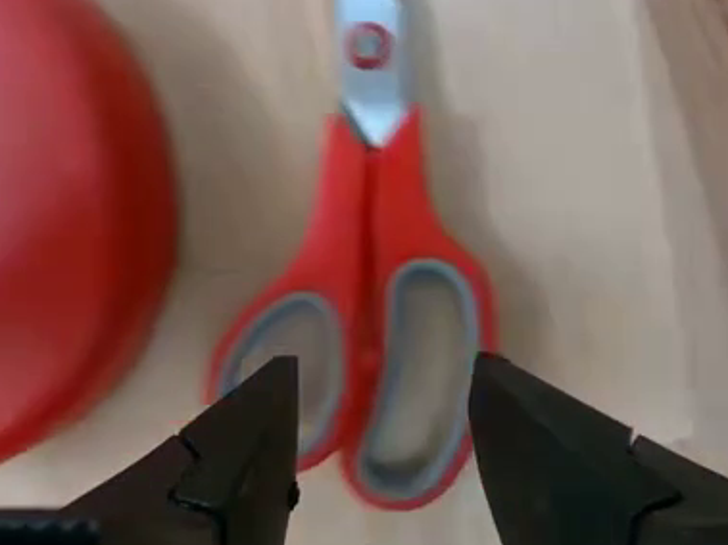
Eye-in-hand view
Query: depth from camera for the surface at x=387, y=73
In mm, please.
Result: 154
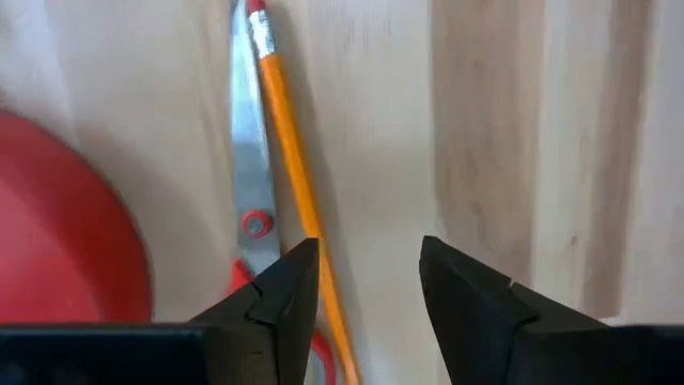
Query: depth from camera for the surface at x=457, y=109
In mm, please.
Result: 132
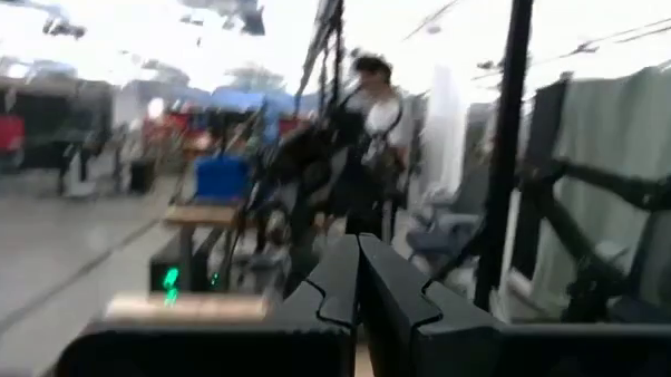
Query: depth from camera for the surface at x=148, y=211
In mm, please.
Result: 5049
